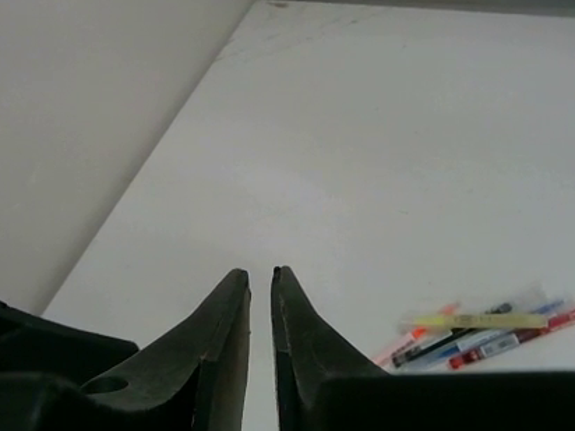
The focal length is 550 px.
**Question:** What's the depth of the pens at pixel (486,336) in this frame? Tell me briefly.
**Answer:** 459mm from the camera.

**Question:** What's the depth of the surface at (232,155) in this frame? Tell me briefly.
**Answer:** 710mm from the camera.

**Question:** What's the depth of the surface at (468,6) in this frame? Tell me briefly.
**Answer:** 657mm from the camera.

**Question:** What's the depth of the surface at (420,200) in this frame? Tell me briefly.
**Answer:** 558mm from the camera.

